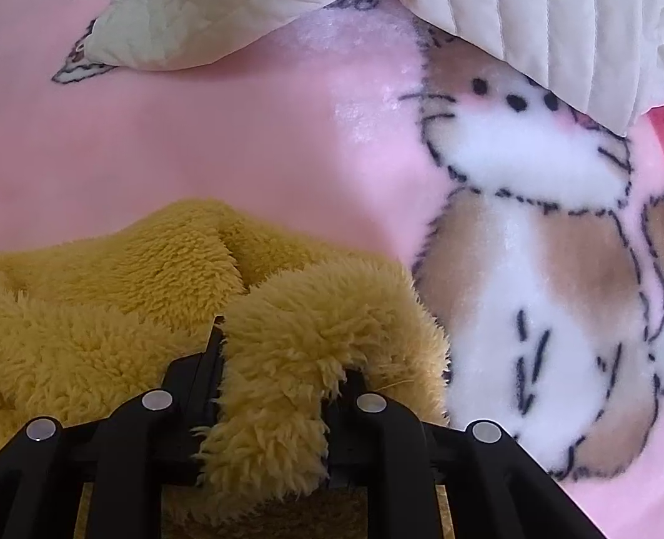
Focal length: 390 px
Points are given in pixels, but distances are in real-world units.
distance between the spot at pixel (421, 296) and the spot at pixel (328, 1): 14.9 centimeters
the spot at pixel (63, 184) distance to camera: 22.9 centimeters
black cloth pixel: not in view
